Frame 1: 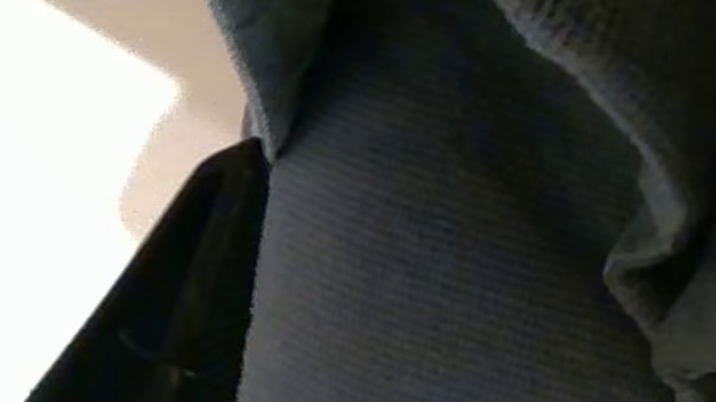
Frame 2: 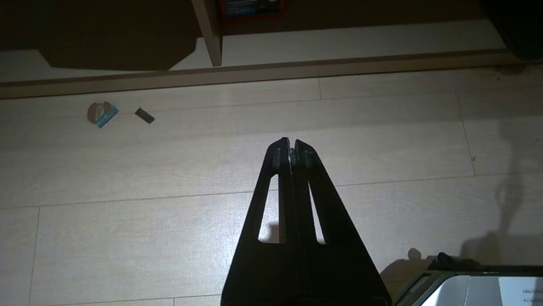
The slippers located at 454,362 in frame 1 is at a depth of 4.8 inches.
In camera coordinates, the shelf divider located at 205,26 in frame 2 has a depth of 20.9 inches.
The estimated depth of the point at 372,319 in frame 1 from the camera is 5.0 inches.
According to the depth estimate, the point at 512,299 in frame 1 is 4.7 inches from the camera.
